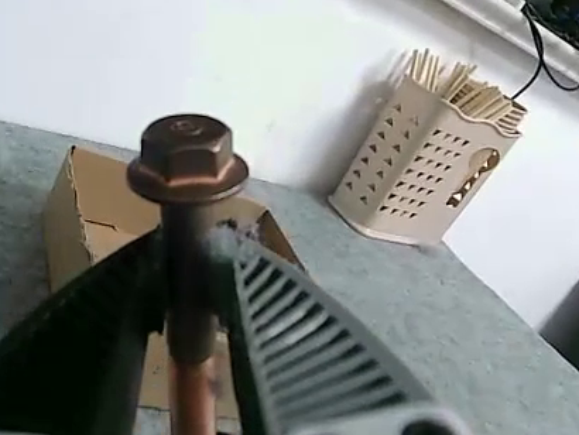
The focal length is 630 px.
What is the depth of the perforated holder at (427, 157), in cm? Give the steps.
Real span ≈ 15.7 cm
Edge pixels: (381, 238), (457, 111)
Span in the image = √((457 - 381)² + (238 - 111)²) = 148 px
Depth = focal length × real span / span in the image = 630 × 15.7 / 148 = 66.8 cm
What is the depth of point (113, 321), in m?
0.10
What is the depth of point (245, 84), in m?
0.60
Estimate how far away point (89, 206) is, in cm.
42.1
